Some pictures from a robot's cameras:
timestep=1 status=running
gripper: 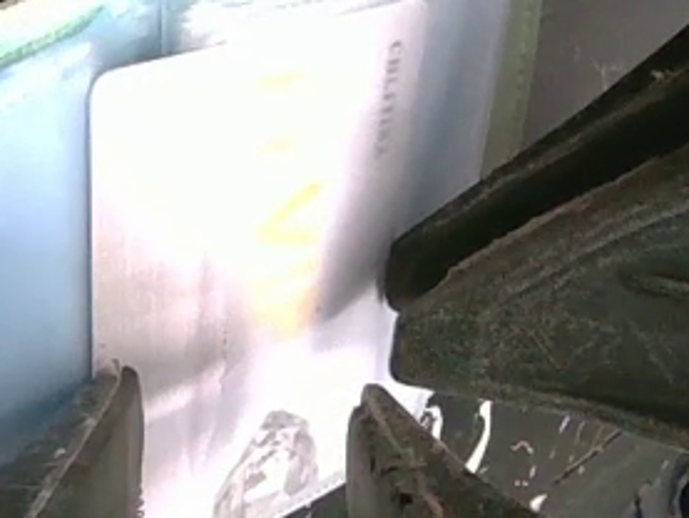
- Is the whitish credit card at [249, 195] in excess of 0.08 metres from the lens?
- yes
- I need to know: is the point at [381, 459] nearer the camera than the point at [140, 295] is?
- yes
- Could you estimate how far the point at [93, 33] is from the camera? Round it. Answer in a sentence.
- In this image, the depth of the point at [93, 33] is roughly 0.12 metres.
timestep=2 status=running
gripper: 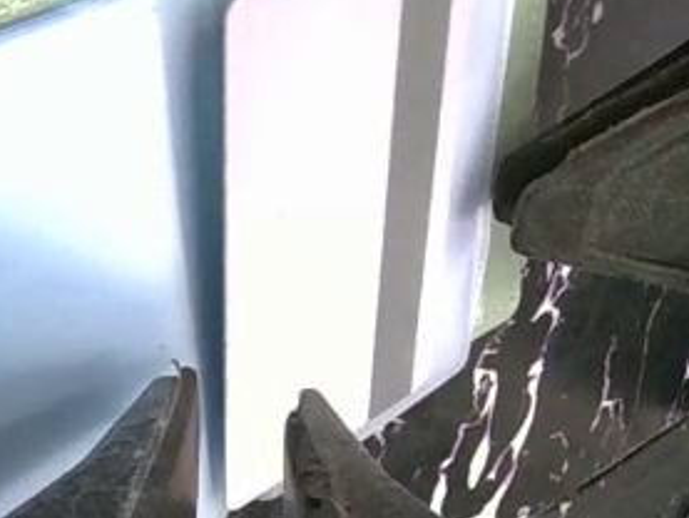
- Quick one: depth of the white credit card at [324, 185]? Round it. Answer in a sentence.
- Looking through the camera, the white credit card at [324, 185] is about 0.17 metres away.
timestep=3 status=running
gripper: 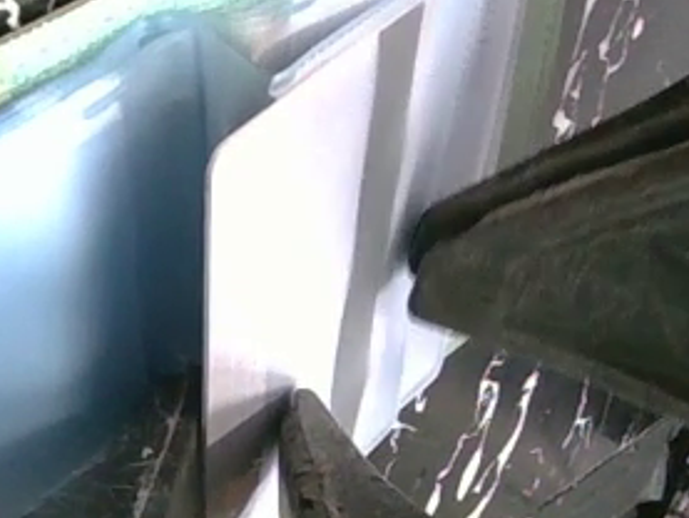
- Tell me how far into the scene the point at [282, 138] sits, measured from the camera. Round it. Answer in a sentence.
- The distance from the camera to the point at [282, 138] comes out to 0.14 metres.
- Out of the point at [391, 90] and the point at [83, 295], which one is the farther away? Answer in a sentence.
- Of the point at [391, 90] and the point at [83, 295], the one sitting further away is the point at [391, 90].
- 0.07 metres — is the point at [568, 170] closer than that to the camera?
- no
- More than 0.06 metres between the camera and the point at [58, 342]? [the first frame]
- yes
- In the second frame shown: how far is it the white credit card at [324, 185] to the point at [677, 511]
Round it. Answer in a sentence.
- A string stretched from the white credit card at [324, 185] to the point at [677, 511] would measure 0.30 metres.
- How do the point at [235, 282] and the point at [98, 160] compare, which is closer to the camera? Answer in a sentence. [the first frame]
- Looking at the point at [235, 282] and the point at [98, 160], the camera sits closer to the point at [98, 160].
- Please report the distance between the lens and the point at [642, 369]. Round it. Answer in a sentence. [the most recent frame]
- Along the camera's viewing axis, the point at [642, 369] is 0.16 metres out.
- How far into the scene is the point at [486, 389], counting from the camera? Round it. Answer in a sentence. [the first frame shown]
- The distance from the camera to the point at [486, 389] is 0.16 metres.
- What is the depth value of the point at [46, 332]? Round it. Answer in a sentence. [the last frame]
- The picture puts the point at [46, 332] at a depth of 0.13 metres.
